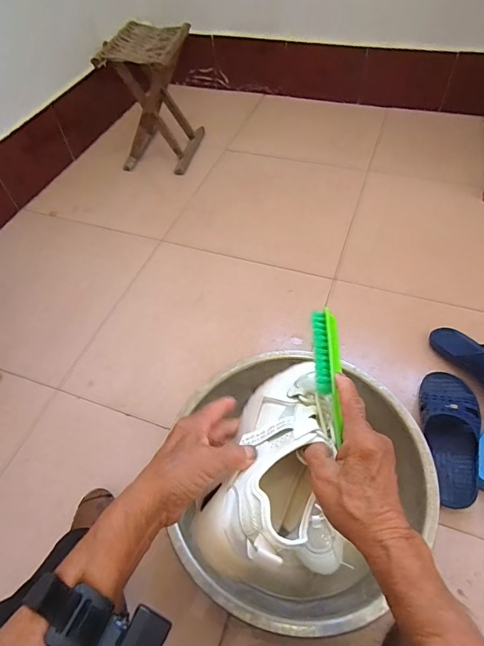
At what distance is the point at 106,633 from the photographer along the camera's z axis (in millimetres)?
277

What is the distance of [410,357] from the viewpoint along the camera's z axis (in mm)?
852

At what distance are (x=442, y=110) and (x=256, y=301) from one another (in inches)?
41.77

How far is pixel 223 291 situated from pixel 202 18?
3.796 feet

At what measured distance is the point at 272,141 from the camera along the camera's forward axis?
1.368m

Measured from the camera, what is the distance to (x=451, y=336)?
0.823 m

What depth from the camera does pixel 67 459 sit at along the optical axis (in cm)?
75.3

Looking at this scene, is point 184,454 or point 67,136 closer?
point 184,454

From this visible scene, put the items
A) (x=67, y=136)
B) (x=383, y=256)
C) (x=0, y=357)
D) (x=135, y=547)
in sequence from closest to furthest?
(x=135, y=547), (x=0, y=357), (x=383, y=256), (x=67, y=136)

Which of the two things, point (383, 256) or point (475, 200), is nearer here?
point (383, 256)

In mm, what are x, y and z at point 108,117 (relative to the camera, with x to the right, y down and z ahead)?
(-492, -752, 1459)

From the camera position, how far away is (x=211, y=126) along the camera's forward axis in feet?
4.788

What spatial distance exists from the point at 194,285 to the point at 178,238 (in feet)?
0.661

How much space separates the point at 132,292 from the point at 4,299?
35.3cm

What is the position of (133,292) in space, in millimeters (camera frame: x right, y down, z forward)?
(-282, -79, 1033)

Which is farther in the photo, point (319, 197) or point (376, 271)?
point (319, 197)

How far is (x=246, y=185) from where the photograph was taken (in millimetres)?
1215

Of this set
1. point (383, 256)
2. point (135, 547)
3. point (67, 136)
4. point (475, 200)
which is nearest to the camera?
point (135, 547)

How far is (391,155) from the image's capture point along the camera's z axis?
51.73 inches

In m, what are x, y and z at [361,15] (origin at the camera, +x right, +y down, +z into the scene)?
(0.399, -1.025, 1.329)

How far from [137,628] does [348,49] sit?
1.685 metres

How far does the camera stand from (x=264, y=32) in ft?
4.752

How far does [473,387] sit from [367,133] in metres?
1.001
